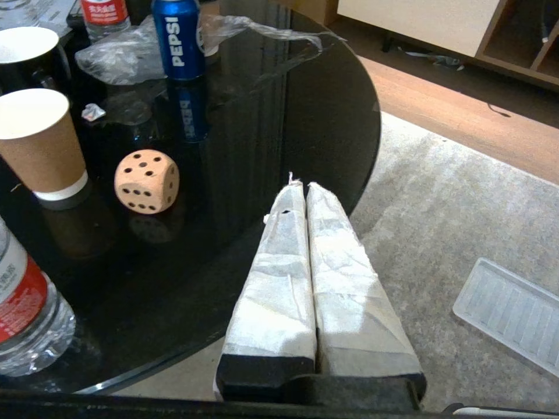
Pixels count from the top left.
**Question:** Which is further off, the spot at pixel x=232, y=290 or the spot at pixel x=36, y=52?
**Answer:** the spot at pixel x=36, y=52

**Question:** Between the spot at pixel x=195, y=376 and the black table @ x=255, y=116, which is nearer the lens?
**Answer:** the black table @ x=255, y=116

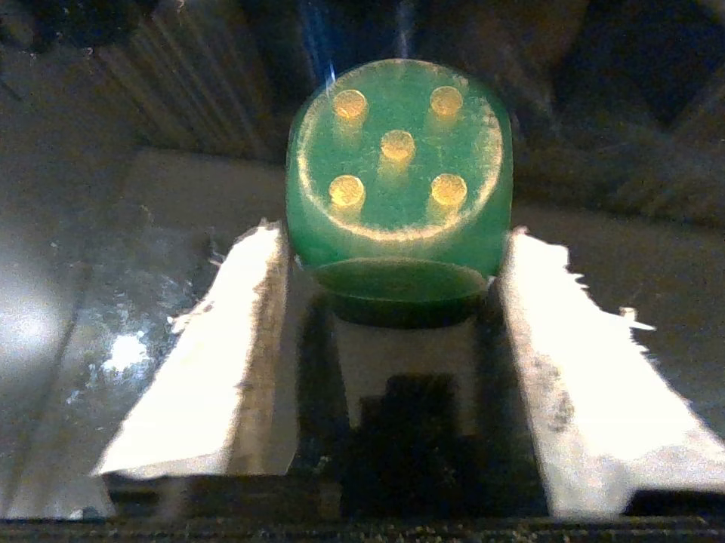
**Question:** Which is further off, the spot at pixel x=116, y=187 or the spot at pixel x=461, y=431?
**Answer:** the spot at pixel x=116, y=187

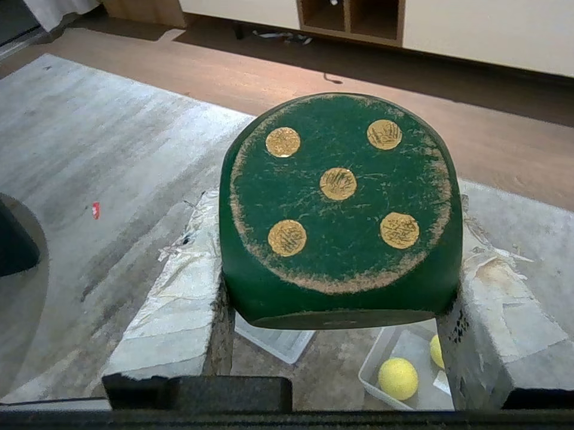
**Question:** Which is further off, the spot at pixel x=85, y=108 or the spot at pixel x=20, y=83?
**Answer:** the spot at pixel x=20, y=83

